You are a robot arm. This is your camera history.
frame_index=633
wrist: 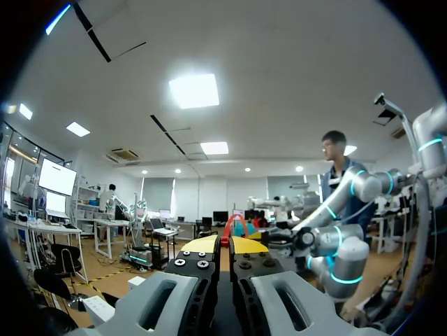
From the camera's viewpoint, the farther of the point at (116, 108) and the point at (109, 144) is the point at (109, 144).
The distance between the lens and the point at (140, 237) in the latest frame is 2.42 m.
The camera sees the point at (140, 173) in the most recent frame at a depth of 4.96 m.
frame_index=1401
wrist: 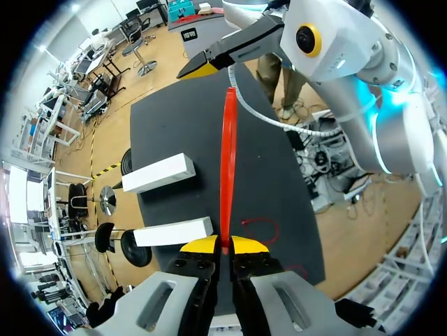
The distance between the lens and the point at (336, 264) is 1.07 m.
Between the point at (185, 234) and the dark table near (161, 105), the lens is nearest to the point at (185, 234).
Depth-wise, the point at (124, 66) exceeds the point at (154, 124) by 1.25 m.
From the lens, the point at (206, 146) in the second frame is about 0.58 m away.
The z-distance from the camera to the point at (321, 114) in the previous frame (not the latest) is 2.10 m.
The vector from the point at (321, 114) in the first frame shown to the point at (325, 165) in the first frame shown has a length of 2.96 m.
